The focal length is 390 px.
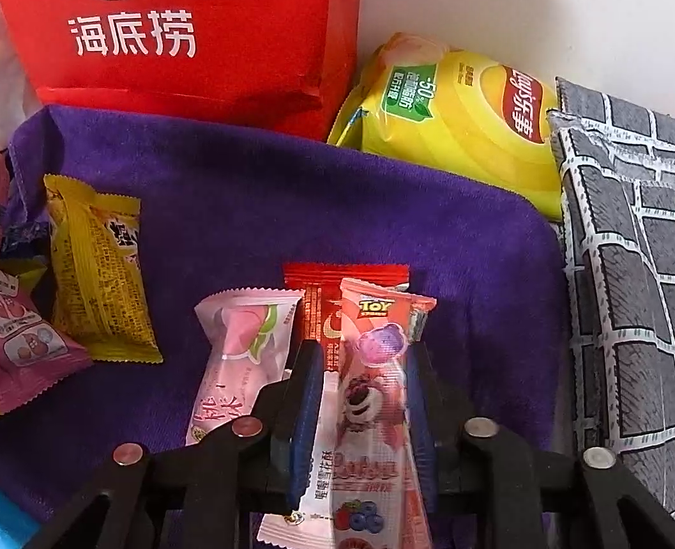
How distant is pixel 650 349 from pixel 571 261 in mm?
76

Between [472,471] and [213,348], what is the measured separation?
4.61 inches

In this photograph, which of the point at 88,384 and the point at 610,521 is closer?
the point at 610,521

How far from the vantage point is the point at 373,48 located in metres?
0.252

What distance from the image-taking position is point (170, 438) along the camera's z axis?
5.76 inches

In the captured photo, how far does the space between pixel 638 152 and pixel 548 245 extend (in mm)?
104

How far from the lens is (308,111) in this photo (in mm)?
188

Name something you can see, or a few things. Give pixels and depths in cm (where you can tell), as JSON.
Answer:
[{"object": "pink peach packet", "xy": [242, 355], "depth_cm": 14.3}, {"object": "yellow chips bag", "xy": [459, 118], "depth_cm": 19.6}, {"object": "cloth", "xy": [293, 201], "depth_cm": 20.1}, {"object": "yellow packet", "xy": [101, 265], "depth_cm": 14.7}, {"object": "small red packet", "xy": [318, 291], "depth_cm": 16.2}, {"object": "long pink bear-print stick packet", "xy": [370, 412]}]

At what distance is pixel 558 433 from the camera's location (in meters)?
0.154

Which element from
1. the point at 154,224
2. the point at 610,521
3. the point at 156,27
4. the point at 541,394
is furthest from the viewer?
the point at 154,224

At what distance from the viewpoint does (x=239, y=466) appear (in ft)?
0.227

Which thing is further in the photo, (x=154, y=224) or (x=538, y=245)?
(x=154, y=224)

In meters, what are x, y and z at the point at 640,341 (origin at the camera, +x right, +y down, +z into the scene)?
(0.117, 0.028, 0.119)

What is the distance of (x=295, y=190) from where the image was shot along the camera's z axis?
200 millimetres

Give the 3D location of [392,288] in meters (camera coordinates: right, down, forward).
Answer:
(0.024, 0.006, 0.171)

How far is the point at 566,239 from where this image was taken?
0.190 metres

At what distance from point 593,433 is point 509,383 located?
0.184 ft

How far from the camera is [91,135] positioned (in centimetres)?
20.8
